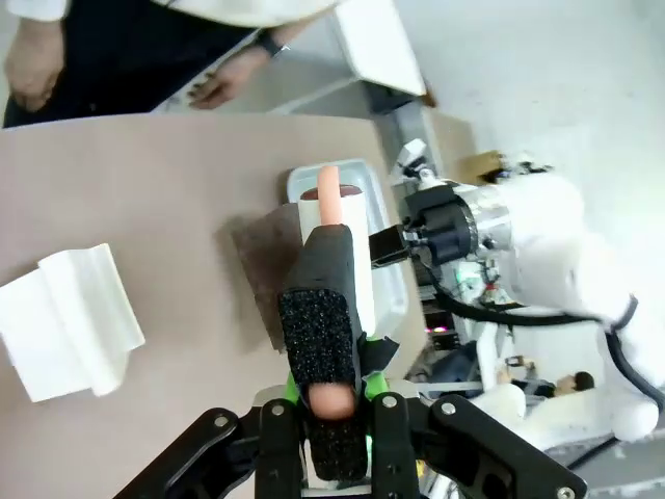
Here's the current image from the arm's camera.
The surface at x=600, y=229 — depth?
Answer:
~307.9 cm
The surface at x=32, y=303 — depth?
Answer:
~22.5 cm
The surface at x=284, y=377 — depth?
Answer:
~52.5 cm
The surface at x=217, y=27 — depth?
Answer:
~43.0 cm
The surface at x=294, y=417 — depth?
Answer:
~10.5 cm
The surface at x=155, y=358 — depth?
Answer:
~36.3 cm
